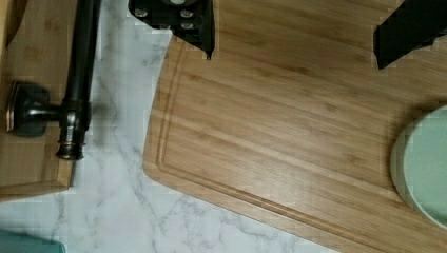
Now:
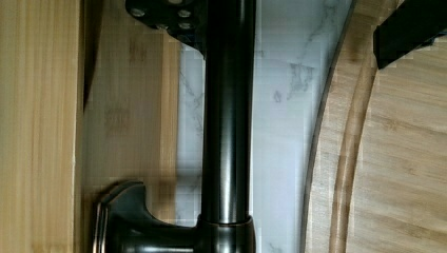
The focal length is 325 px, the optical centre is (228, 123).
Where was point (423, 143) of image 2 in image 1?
[210, 88]
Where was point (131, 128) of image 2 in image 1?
[43, 61]
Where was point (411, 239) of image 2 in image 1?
[201, 141]
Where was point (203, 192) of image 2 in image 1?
[67, 87]
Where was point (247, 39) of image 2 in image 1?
[92, 19]
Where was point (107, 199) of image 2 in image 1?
[21, 84]
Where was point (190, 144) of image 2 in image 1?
[92, 87]
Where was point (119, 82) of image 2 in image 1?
[36, 36]
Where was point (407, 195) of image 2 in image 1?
[200, 116]
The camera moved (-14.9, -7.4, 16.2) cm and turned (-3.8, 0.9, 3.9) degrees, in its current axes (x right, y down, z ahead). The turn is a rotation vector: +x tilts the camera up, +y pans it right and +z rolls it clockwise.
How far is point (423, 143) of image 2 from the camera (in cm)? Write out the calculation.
Match in image 1: (210, 88)
Lens distortion: small
Corrected for the turn = (210, 88) rotated by (3.8, -0.9, -3.9) degrees = (202, 67)
Parallax in x = 202 - 423 = -221 px
Pixels from centre = 202 - 228 = -26 px
Depth = (focal length * move right - pixels from centre * move ahead) / parallax = (325 * (-14.9) - (-26) * 16.2) / (-221) = (-4842.5 - (-421.2)) / (-221) = -4421.3 / (-221) = 20.0 cm
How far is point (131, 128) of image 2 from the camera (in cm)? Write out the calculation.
Match in image 1: (43, 61)
Lens distortion: small
Corrected for the turn = (43, 61) rotated by (3.8, -0.9, -3.9) degrees = (29, 51)
Parallax in x = 29 - 131 = -102 px
Pixels from centre = 29 - 228 = -199 px
Depth = (focal length * move right - pixels from centre * move ahead) / parallax = (325 * (-14.9) - (-199) * 16.2) / (-102) = (-4842.5 - (-3223.8)) / (-102) = -1618.7 / (-102) = 15.9 cm
